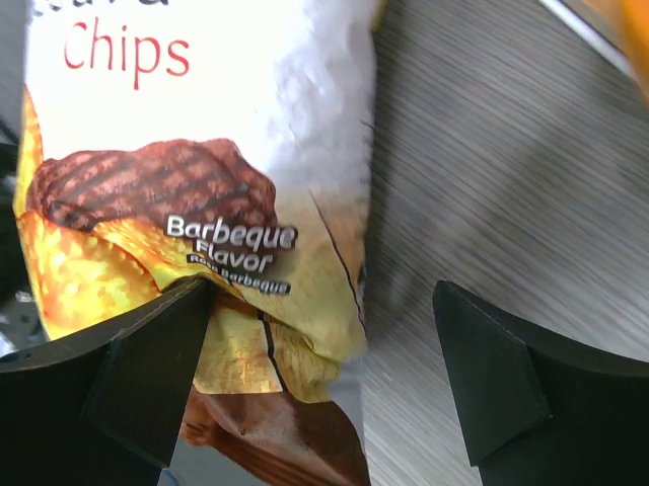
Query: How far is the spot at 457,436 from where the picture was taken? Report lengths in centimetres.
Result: 17.2 centimetres
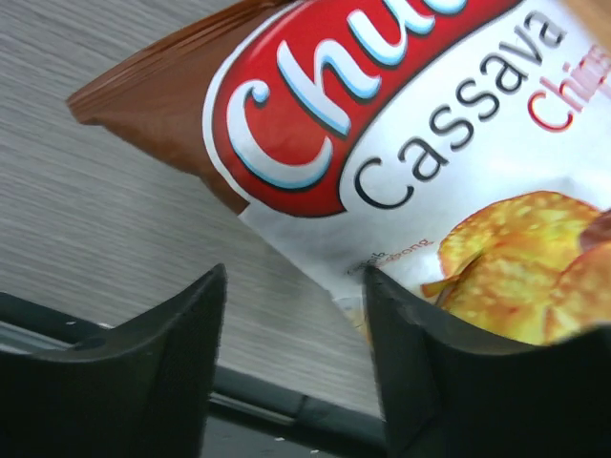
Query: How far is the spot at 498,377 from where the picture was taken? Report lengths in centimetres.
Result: 5.2 centimetres
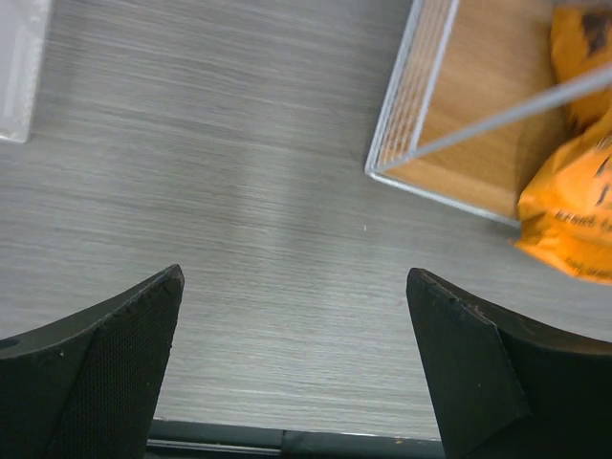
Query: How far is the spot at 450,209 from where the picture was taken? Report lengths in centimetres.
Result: 32.1 centimetres
